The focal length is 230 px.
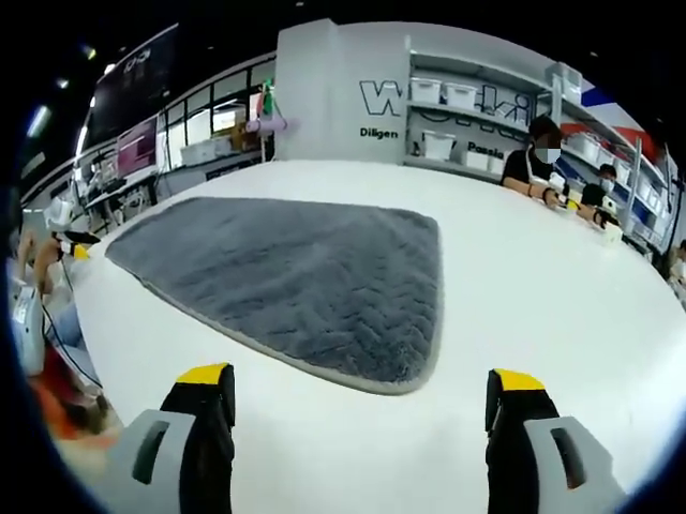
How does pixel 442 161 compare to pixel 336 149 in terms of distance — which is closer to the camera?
pixel 442 161

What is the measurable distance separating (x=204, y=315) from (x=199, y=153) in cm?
255.5

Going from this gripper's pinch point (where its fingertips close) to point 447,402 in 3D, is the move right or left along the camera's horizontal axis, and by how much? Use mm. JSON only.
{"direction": "right", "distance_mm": 52}

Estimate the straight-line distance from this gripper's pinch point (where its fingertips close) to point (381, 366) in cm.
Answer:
3.5

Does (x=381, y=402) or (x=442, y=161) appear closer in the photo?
(x=381, y=402)

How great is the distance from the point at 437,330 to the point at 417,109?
272.2cm

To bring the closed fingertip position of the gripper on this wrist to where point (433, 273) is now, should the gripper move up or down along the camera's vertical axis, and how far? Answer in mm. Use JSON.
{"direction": "up", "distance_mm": 47}

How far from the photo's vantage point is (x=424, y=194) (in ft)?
1.829

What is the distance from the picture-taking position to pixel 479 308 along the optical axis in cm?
20.5

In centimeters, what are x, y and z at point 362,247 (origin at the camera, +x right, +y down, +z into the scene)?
(1.0, -2.5, 29.6)

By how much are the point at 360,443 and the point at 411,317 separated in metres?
0.119

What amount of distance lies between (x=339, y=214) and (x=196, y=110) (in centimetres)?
551.8

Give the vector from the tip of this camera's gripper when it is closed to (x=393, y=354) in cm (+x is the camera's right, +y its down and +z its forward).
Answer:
(1.8, 1.3, 3.7)

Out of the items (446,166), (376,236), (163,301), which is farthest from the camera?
(446,166)

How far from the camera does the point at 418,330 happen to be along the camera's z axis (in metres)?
0.185

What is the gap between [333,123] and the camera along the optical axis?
2363 mm

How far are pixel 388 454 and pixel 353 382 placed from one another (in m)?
0.059

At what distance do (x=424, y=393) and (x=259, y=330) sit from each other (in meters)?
0.142

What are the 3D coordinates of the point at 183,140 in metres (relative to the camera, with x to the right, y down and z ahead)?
(-4.029, -2.964, 3.551)

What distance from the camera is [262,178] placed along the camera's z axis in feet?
2.429

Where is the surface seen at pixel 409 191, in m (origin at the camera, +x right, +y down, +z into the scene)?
(0.147, -0.205, 0.578)

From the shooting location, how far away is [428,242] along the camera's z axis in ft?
1.033

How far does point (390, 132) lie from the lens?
232.2 cm

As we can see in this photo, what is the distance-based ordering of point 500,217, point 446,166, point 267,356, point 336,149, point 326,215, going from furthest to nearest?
point 336,149, point 446,166, point 500,217, point 326,215, point 267,356

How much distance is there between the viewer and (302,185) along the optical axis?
60.2 centimetres

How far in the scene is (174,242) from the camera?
311 mm
